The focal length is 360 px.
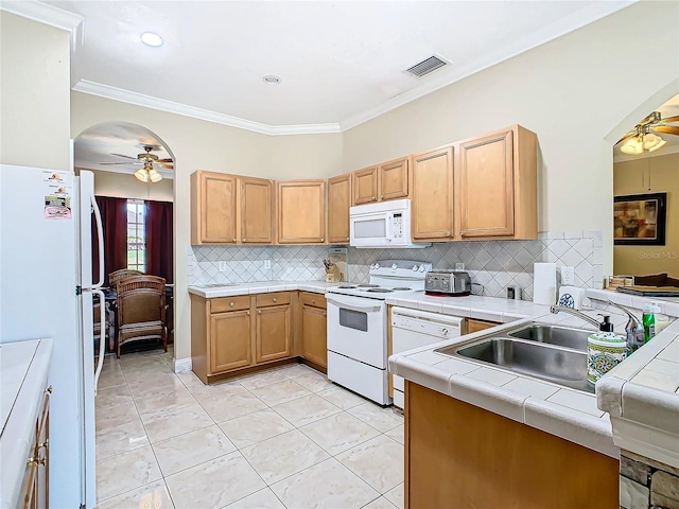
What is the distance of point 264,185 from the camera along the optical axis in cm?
418

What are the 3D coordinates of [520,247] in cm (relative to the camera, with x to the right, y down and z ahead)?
(141, -5, 280)

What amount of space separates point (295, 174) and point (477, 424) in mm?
3923

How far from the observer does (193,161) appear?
13.0 feet

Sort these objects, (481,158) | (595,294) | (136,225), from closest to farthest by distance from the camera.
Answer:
(595,294)
(481,158)
(136,225)

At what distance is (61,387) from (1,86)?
1817mm

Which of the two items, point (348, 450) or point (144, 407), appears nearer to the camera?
point (348, 450)

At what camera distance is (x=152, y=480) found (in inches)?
80.4

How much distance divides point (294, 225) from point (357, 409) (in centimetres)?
219

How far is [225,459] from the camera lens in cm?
226

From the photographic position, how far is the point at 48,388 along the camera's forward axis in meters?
1.55

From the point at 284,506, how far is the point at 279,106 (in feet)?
11.8

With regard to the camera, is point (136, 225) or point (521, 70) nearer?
point (521, 70)

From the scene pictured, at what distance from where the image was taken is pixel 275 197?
4254 millimetres

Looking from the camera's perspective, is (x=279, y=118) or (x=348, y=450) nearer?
(x=348, y=450)

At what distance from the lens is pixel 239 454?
232 centimetres

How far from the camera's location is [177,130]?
3.87m

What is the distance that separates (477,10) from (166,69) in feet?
8.25

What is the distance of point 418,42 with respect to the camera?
2740 mm

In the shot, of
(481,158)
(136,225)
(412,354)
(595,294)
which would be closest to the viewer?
(412,354)

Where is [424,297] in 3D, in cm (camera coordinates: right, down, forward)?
(69, 35, 292)

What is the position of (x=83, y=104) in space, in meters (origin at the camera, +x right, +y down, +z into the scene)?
(-2.38, -1.39, 3.34)

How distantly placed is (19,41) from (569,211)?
3.73 metres
